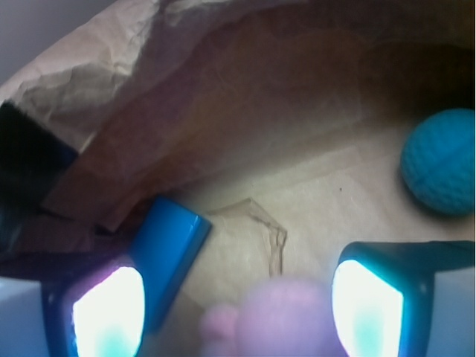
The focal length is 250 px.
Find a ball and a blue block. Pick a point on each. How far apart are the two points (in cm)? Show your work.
Ball: at (443, 159), depth: about 8.7 cm
Blue block: at (172, 248), depth: about 12.9 cm
Offset across the image: about 11.9 cm
Depth offset = 12.9 - 8.7 = 4.2 cm
Total distance = sqrt(offset across the image^2 + depth offset^2) = sqrt(11.9^2 + 4.2^2) = 12.6 cm
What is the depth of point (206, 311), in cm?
12.5
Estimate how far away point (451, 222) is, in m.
0.101
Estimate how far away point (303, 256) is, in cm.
11.9
